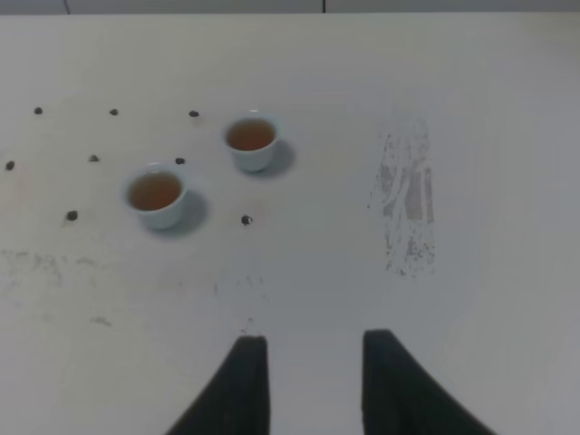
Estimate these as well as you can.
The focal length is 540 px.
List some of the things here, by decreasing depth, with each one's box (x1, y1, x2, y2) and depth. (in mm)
white cup: [222, 111, 279, 172], 496 mm
white cup: [122, 163, 188, 230], 456 mm

